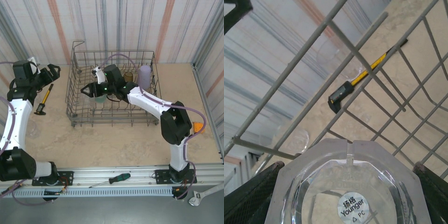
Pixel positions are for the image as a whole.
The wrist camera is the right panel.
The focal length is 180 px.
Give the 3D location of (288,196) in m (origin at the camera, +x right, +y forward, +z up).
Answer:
(-0.020, 0.080, -0.036)

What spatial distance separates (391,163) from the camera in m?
0.09

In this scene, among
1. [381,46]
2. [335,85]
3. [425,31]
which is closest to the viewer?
[425,31]

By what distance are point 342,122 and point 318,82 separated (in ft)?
0.79

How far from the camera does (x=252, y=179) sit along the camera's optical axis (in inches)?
3.08

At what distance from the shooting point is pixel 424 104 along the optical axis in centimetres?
31.1

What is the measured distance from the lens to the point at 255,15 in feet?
1.47

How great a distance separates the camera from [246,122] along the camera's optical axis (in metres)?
0.15

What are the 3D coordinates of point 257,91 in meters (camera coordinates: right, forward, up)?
(-0.226, 0.544, 0.060)

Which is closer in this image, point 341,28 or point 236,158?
point 341,28

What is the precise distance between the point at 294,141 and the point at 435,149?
356 millimetres

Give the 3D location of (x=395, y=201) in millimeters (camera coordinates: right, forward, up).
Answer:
(26, 77, -38)

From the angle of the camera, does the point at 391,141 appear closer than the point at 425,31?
Yes

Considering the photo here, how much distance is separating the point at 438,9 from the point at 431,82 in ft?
0.63

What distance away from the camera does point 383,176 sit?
3.28 inches

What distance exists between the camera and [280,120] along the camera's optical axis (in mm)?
622

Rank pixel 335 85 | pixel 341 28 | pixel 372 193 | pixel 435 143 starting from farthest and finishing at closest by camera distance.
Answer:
pixel 341 28 → pixel 335 85 → pixel 435 143 → pixel 372 193

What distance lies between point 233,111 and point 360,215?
0.56m

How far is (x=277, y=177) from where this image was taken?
0.279ft

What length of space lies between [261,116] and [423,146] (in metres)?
0.49

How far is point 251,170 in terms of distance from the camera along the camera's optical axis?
57.2 cm

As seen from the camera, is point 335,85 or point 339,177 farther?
point 335,85

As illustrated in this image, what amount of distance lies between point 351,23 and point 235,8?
0.43 m
